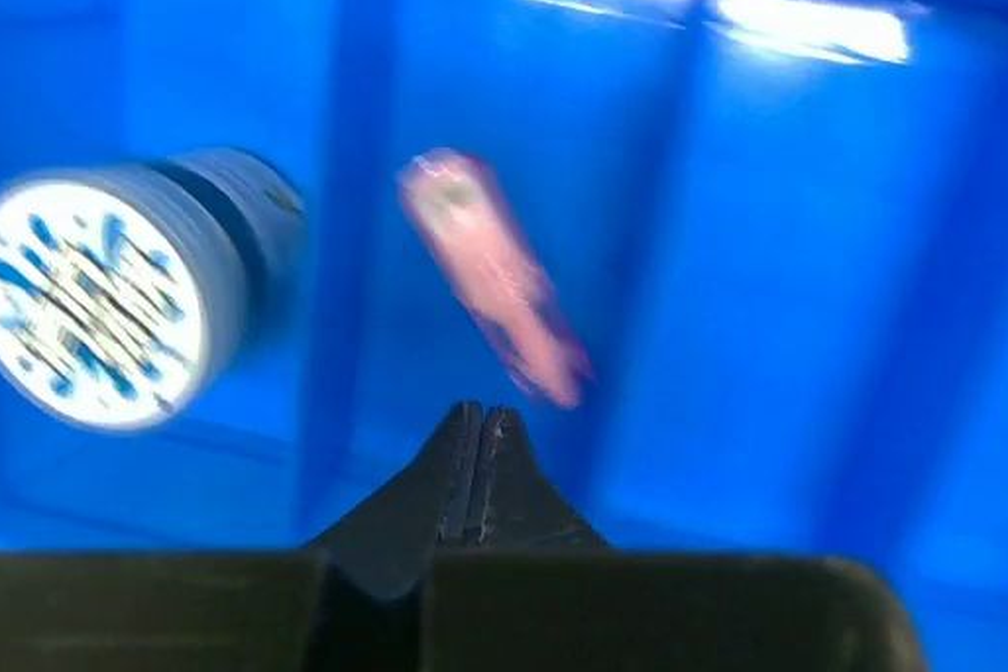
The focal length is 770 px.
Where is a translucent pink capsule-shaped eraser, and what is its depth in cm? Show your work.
Pixel: (452, 199)
Edges: (460, 300), (535, 261)
Span in pixels = sqrt((535 - 460)^2 + (300 - 261)^2) = 85 px
Actual span: about 2.6 cm
Depth = focal length * actual span / span in pixels = 770 * 2.6 / 85 = 23.6 cm
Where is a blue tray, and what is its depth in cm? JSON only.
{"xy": [810, 116], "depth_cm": 21.5}
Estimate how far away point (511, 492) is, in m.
0.10
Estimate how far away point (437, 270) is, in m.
0.24
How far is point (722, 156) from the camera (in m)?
0.22
